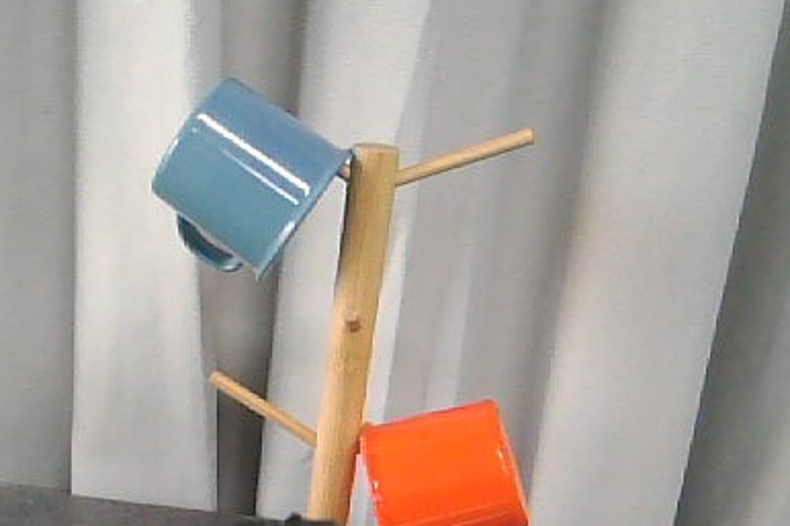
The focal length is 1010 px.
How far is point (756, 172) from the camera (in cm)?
60.6
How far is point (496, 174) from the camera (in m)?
0.612
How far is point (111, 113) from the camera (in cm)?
61.9
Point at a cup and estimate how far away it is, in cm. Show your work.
Position in the image: (246, 170)
Edge pixels: (176, 135), (298, 222)
Apparent size = sqrt((298 - 176)^2 + (222 - 135)^2) = 150 px
Actual size ≈ 6.7 cm
Distance = focal length * actual size / apparent size = 1010 * 6.7 / 150 = 45.1 cm
